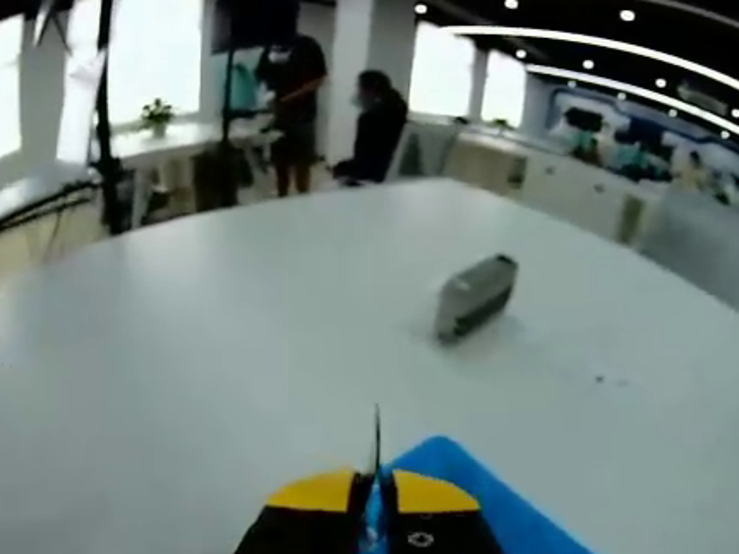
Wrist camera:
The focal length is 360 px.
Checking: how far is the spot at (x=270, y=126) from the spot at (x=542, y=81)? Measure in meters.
Roughly 5.06 m in a straight line.

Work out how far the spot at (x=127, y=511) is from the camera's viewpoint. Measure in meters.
Estimated at 0.16 m.

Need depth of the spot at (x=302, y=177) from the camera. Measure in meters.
The spot at (x=302, y=177) sits about 2.64 m away.

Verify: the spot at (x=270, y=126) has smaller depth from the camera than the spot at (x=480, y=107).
Yes

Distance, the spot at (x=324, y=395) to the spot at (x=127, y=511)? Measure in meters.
The distance is about 0.19 m.

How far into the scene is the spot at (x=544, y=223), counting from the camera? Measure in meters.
Around 0.81 m.

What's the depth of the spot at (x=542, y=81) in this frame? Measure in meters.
The depth is 4.99 m.

